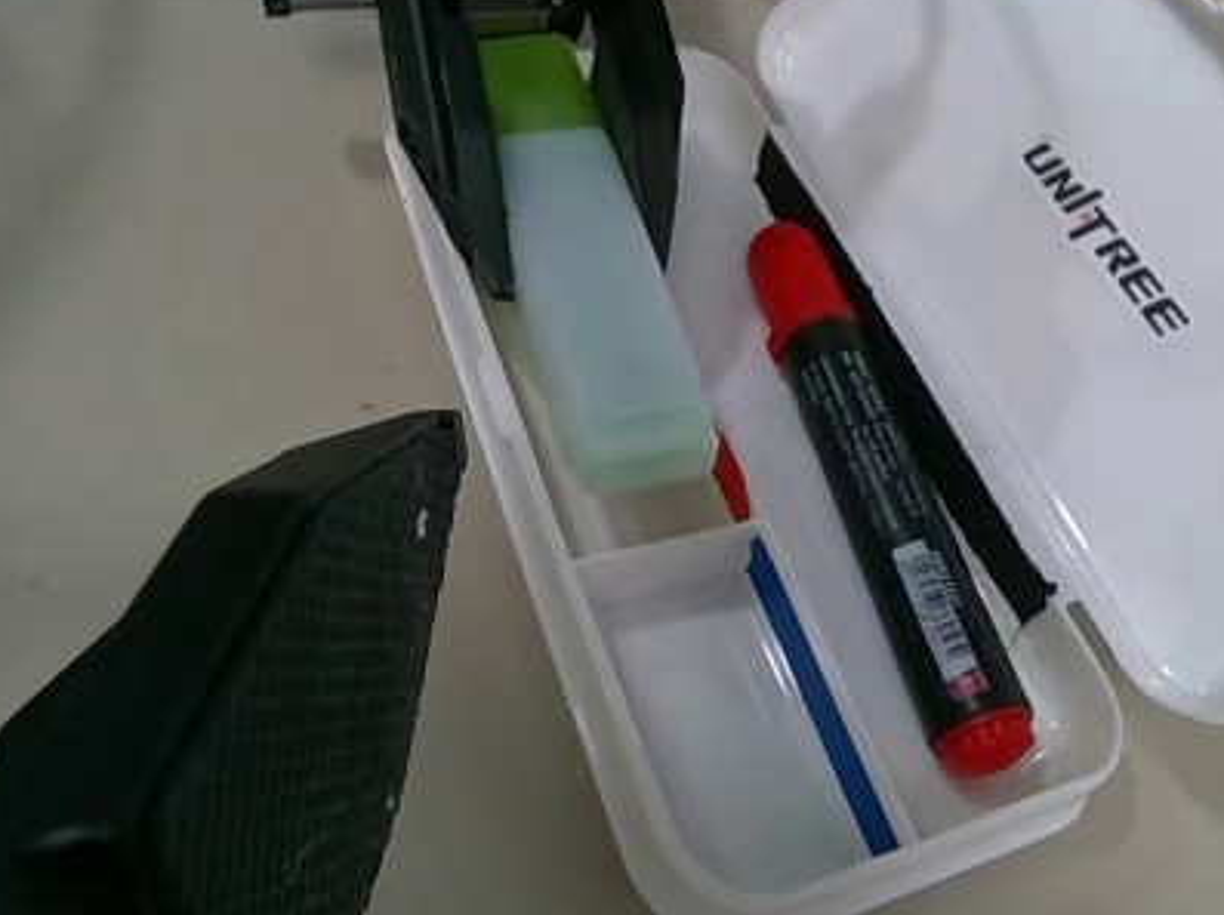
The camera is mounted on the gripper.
To help a person at the camera spot the pale green marker at (618,365), should I tell them it's right or left of the lid?
left
The lid should sit in the middle of the final image. Trimming is not allowed, only adding canvas: which side, right or left?
right
For someone behind the camera facing the same way, is the red marker at (972,707) on their right-hand side?
yes
Counting pixel rows from the top of the image, which of the red marker at (972,707) or the lid has the lower row index?
the lid
After a horizontal flip of the picture, which one should I tell a viewer is the leftmost, the pale green marker at (618,365) or the red marker at (972,707)?
the red marker
